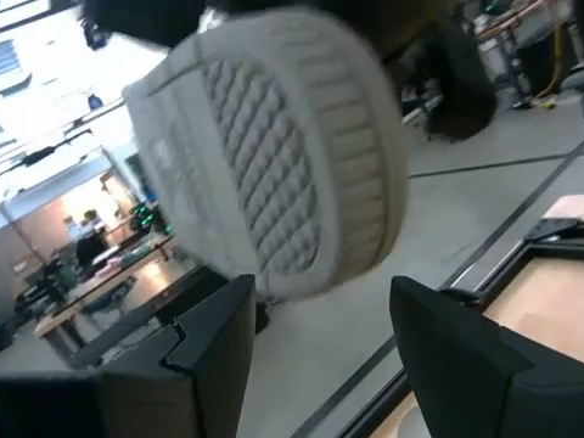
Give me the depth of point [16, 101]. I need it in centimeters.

390.9 cm

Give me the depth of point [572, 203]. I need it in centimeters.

65.3 cm

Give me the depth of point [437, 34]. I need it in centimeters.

18.8 cm

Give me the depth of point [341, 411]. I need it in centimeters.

178.3 cm

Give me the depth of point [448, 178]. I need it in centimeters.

349.9 cm

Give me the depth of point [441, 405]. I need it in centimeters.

7.8 cm

